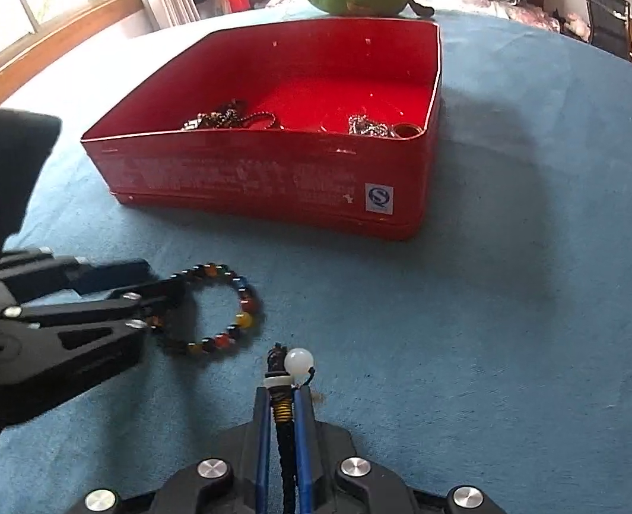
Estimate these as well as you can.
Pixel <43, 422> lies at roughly 160 millimetres from the camera.
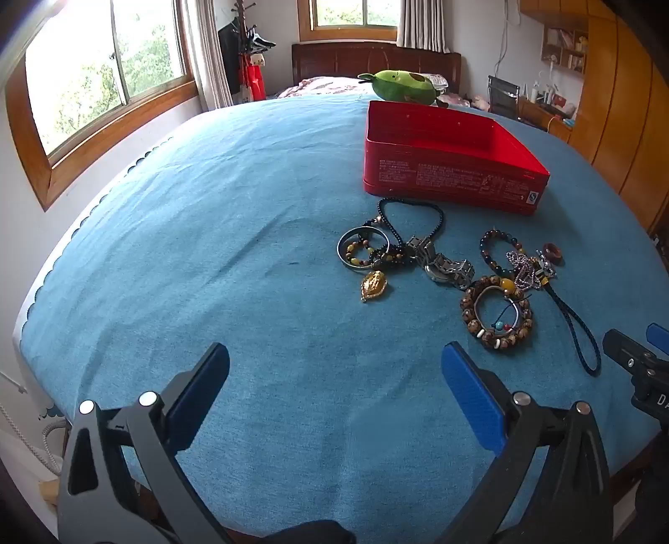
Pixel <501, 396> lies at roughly 65 millimetres from the camera.
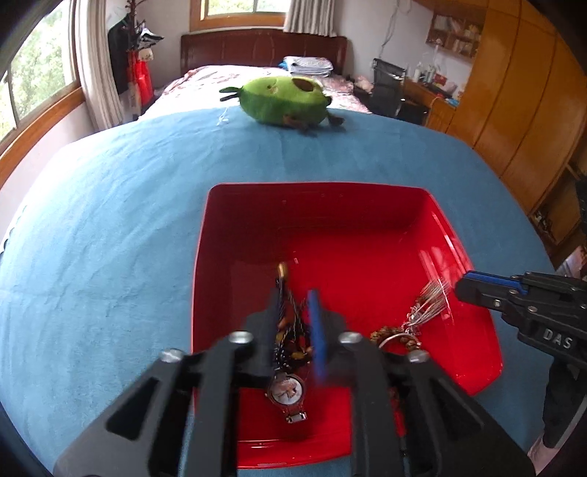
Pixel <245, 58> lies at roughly 1780 millimetres from the camera.
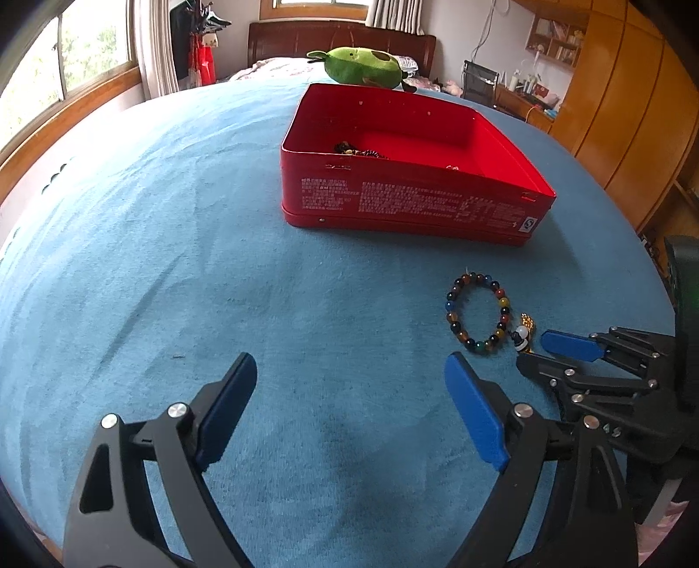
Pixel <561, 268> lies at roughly 235 millimetres from the camera.
